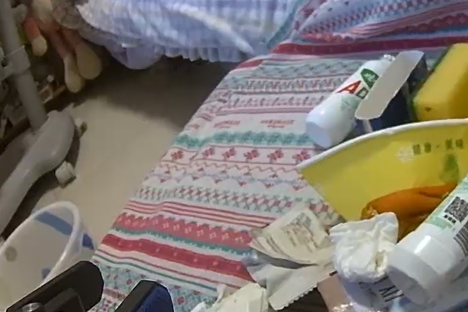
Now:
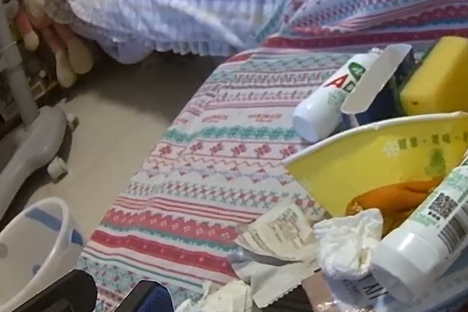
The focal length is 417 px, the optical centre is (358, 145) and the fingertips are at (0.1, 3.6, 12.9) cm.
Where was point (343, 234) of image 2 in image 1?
[359, 237]
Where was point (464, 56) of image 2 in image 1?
out of view
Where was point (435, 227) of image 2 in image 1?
[451, 230]
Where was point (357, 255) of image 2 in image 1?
[374, 258]
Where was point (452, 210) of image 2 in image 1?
out of view
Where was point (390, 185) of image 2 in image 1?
[404, 190]
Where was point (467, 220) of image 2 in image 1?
out of view
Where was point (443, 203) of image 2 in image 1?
[459, 206]
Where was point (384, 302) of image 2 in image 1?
[399, 304]
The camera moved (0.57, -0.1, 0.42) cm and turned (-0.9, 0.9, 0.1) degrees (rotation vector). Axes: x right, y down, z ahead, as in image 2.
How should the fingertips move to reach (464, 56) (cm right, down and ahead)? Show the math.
Match in image 1: out of view, so can't triangulate
Depth by eye ~ 32.4 cm
Right of the camera ~ 8.6 cm
Down from the camera ~ -7.3 cm
From the fingertips = (right, down, depth) - fingertips = (8.6, -7.3, 32.4) - (0.1, 3.6, 12.9) = (8.5, -10.9, 19.5) cm
Between the fingers? no
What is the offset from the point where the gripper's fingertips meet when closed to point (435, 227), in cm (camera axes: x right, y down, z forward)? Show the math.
Match in image 1: (451, 230)
Lens distortion: too large to triangulate
Depth by eye ~ 18.6 cm
Right of the camera ~ 3.6 cm
Down from the camera ~ 3.7 cm
From the fingertips = (right, down, depth) - fingertips = (3.6, 3.7, 18.6) - (0.1, 3.6, 12.9) = (3.5, 0.1, 5.7) cm
Between the fingers? no
